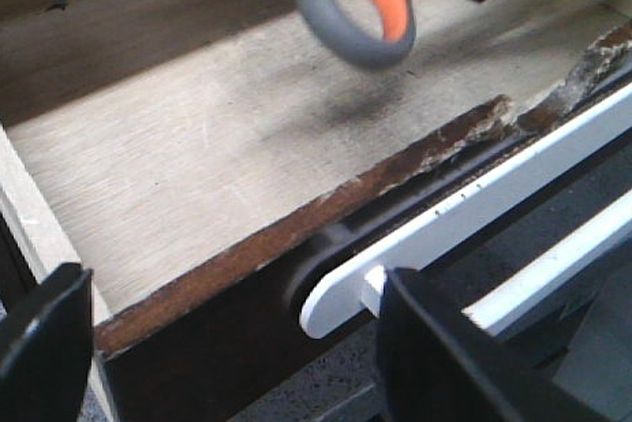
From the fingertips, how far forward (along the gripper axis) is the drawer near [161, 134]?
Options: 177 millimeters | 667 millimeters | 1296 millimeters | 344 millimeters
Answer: 177 millimeters
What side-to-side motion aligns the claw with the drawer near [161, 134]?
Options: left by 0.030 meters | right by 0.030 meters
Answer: left by 0.030 meters
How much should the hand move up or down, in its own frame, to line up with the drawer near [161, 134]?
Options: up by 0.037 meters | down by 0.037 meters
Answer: down by 0.037 meters
